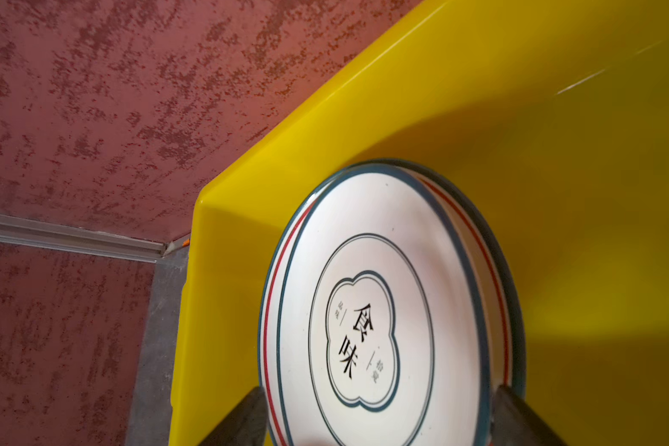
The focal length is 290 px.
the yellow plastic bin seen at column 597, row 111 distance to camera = 162 millimetres
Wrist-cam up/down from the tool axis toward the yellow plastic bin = Up
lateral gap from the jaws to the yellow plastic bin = Right: 125 millimetres
